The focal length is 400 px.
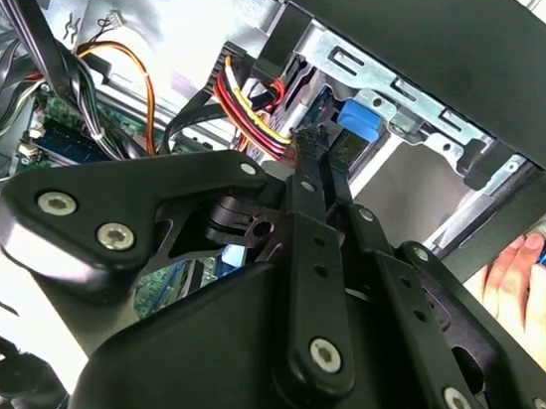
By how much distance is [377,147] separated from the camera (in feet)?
0.542

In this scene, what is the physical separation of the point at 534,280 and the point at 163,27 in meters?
0.372

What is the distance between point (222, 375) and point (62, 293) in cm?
3.1

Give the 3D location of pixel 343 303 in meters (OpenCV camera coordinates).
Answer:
(0.014, 0.019, 0.077)

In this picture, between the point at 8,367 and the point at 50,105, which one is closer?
the point at 50,105

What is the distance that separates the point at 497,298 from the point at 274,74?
1.189 ft

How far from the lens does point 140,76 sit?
0.301 metres

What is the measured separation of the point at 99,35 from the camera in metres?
0.275

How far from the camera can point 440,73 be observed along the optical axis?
0.417ft

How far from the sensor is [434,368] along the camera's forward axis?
0.230 ft

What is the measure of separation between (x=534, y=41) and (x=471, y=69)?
2.0 cm

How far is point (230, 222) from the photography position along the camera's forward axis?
0.110 m

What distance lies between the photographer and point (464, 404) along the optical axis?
6.5 centimetres

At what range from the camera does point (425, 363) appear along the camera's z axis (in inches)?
2.76

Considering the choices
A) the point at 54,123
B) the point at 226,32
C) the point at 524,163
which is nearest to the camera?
the point at 524,163

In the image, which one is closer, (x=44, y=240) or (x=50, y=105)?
(x=44, y=240)

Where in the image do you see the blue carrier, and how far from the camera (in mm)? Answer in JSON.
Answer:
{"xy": [357, 129], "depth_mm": 151}

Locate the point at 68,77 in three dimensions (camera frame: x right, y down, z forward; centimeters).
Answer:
(-10.4, -6.4, 19.9)
